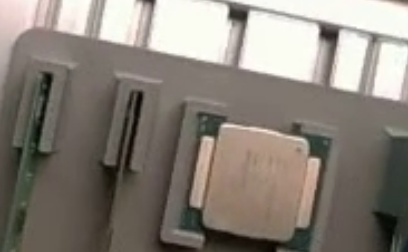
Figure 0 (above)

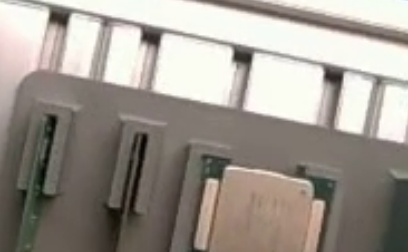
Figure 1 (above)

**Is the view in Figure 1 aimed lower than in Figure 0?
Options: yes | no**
no

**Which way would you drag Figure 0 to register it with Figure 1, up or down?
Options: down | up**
down

